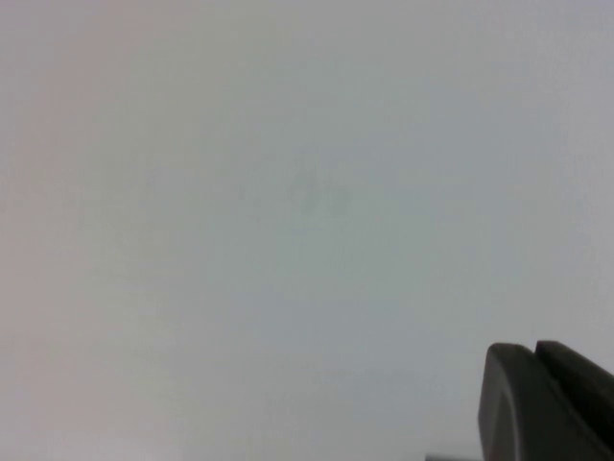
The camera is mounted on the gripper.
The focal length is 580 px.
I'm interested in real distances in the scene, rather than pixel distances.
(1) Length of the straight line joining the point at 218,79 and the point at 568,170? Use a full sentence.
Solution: The segment joining the point at 218,79 and the point at 568,170 has a length of 22.6 cm.
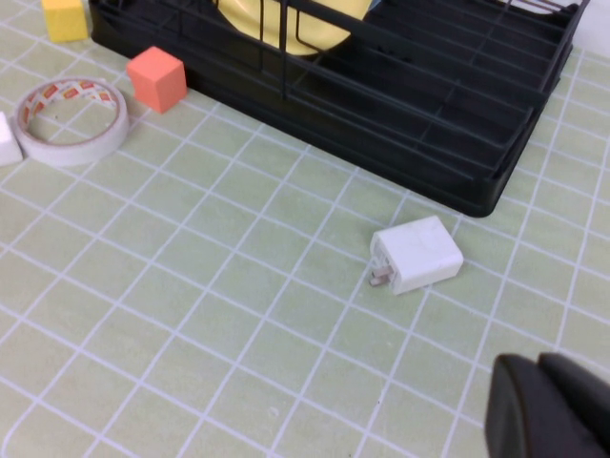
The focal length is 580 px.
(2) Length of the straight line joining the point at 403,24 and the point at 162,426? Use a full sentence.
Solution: The segment joining the point at 403,24 and the point at 162,426 has a length of 47.6 cm.
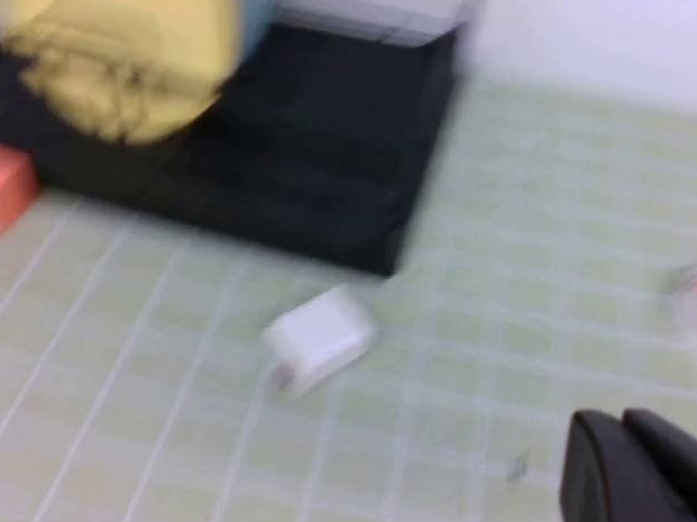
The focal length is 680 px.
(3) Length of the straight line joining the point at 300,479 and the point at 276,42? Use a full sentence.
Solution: The segment joining the point at 300,479 and the point at 276,42 has a length of 45.1 cm.
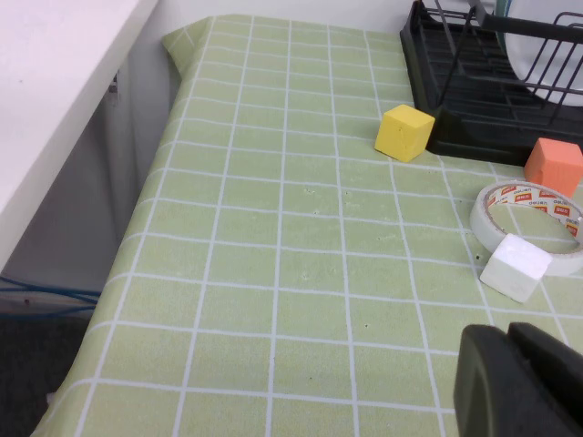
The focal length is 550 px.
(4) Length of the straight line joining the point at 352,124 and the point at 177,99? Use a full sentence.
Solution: The segment joining the point at 352,124 and the point at 177,99 has a length of 18.4 cm.
